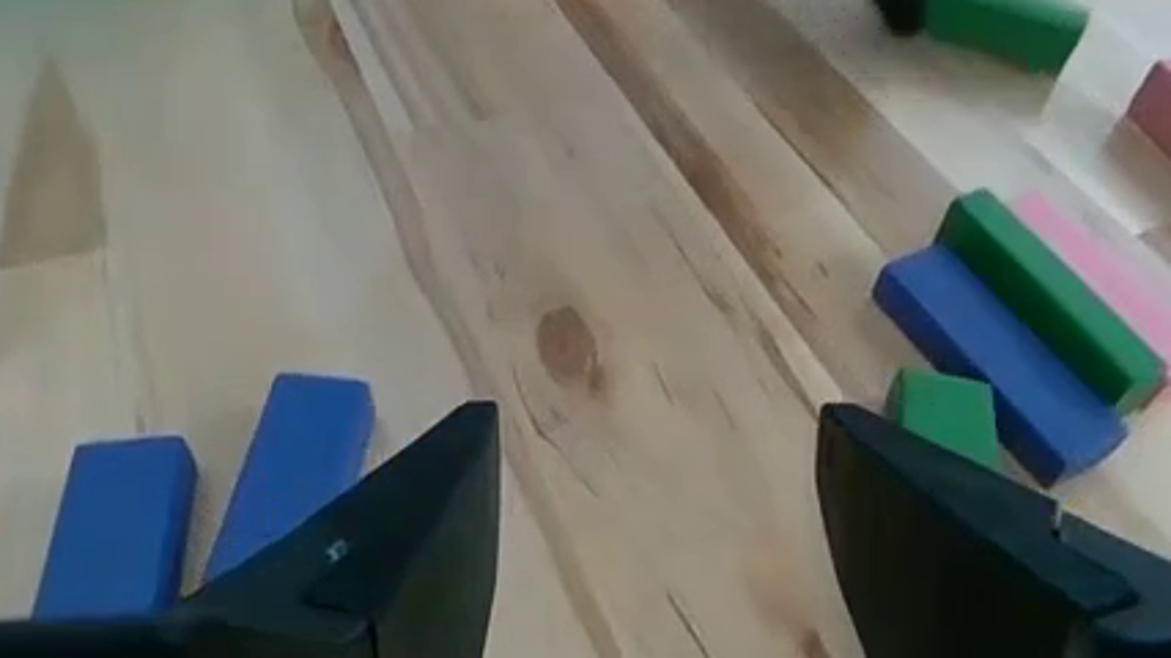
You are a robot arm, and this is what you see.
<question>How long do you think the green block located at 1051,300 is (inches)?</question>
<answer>3.0 inches.</answer>
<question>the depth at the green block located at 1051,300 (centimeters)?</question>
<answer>24.6 centimeters.</answer>
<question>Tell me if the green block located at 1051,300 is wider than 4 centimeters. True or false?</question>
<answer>False.</answer>
